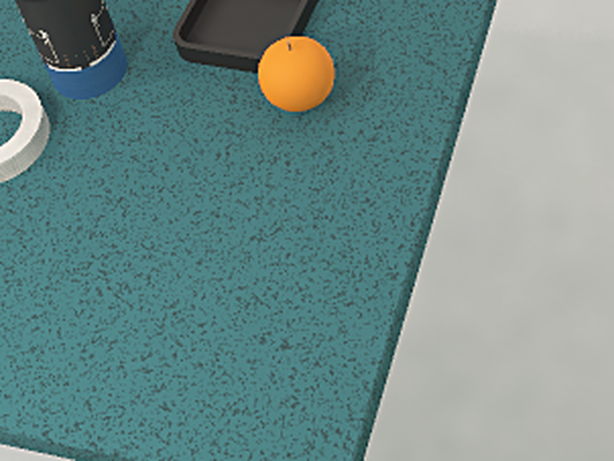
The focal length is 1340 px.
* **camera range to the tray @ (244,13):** 1.3 m
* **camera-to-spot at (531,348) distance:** 2.1 m
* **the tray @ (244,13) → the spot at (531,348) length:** 1.0 m
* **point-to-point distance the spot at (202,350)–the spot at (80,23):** 0.3 m
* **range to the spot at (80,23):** 1.2 m
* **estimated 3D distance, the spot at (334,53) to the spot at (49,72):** 0.3 m
